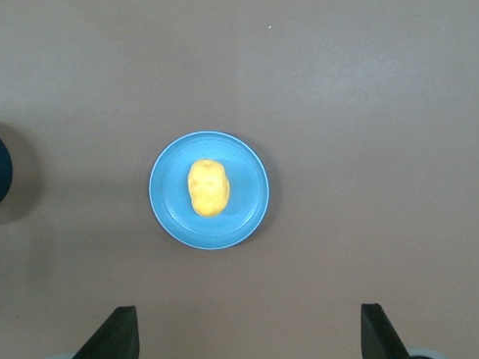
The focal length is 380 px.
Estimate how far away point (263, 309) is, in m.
0.670
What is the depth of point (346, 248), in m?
0.652
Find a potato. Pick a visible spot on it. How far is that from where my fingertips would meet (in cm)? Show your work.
Where the fingertips would meet: at (249, 311), depth: about 16.4 cm
Potato: at (210, 187), depth: about 58.0 cm
Ahead = object depth - fingertip depth = 58.0 - 16.4 = 41.6 cm
Right of the fingertips: about -8.8 cm
Down from the fingertips: about -3.7 cm
Straight-line distance = sqrt(ahead^2 + right^2 + down^2) = sqrt(41.6^2 + (-8.8)^2 + (-3.7)^2) = 42.7 cm
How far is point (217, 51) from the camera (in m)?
0.610
